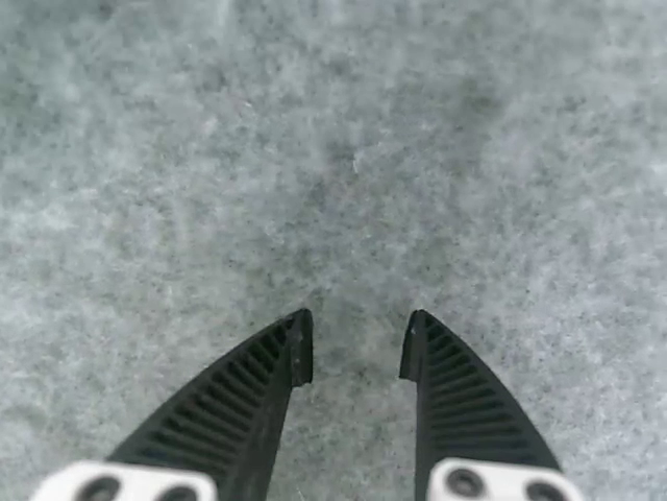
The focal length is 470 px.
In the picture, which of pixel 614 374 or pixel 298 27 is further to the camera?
pixel 614 374

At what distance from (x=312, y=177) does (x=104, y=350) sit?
0.071 metres

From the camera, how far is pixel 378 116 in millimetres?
119

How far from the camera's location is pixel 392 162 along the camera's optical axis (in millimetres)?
121

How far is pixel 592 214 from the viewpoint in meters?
0.127

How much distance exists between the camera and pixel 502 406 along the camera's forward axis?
0.092 meters

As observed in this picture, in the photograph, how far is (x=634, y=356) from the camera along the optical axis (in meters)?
0.135

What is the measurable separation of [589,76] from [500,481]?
10.1 cm

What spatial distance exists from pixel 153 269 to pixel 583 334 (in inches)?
4.68

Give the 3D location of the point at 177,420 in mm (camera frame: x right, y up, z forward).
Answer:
(-30, -31, 85)

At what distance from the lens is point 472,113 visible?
0.394ft

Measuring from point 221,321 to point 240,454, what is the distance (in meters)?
0.049

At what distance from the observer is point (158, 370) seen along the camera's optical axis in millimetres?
126

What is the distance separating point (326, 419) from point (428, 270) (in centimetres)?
5.0

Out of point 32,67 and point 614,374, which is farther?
point 614,374

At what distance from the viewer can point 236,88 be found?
11.6 cm

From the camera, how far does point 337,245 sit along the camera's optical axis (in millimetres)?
124

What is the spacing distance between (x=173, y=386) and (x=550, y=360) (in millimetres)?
105

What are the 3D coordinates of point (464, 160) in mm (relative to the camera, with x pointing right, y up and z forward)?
(31, 24, 122)

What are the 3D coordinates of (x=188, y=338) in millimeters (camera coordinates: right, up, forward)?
(-42, -23, 125)
